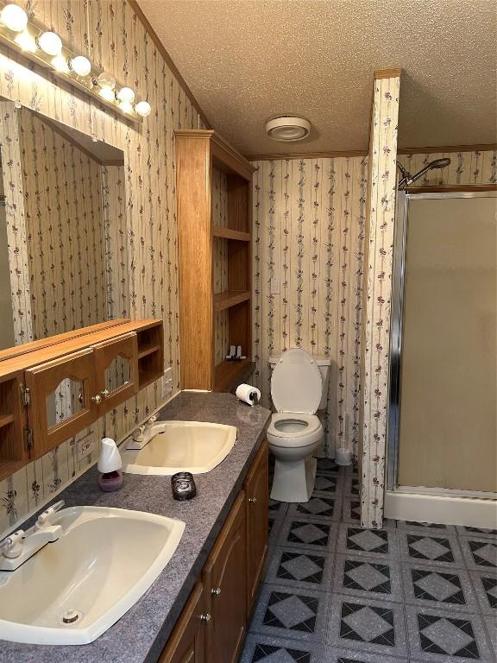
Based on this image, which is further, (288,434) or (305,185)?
(305,185)

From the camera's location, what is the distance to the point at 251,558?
2035 millimetres

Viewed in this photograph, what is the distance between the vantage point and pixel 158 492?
156cm

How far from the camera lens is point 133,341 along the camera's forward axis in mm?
1785

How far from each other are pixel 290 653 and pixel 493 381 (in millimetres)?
1857

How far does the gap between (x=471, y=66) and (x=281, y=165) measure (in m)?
1.53

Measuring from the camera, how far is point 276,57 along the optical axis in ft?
7.97

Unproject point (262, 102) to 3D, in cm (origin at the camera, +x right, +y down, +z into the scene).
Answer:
(8, -132, 286)

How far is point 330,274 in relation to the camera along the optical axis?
3.74 meters

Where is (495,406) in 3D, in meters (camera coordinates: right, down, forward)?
(1.45, 0.44, 2.92)

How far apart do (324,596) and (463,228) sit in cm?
208

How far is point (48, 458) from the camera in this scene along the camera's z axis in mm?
1541

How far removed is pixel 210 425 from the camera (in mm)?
2129

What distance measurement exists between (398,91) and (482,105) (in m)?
0.64

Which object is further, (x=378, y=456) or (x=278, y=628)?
(x=378, y=456)

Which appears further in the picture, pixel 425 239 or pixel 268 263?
pixel 268 263

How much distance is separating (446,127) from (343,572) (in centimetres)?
265

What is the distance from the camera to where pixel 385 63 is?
7.94 feet

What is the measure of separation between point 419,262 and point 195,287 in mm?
1306

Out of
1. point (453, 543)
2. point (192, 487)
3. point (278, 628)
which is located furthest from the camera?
point (453, 543)

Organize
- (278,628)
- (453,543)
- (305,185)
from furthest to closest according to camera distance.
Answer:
(305,185) → (453,543) → (278,628)

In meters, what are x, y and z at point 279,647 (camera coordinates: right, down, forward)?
(0.12, 1.27, 2.01)

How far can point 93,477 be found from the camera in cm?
168
